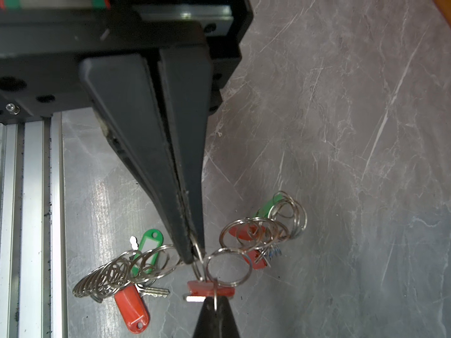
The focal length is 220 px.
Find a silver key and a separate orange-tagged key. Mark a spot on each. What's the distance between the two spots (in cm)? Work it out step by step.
Silver key: pixel (160, 292), depth ≈ 22.9 cm
Separate orange-tagged key: pixel (128, 299), depth ≈ 22.1 cm
Gap across the image ≈ 3.0 cm
Depth gap = 22.9 - 22.1 = 0.8 cm
Total distance = √(gap across the image² + depth gap²) = √(3.0² + 0.8²) = 3.1 cm
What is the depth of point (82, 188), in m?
0.252
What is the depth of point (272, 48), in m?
0.350
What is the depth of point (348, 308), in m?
0.247
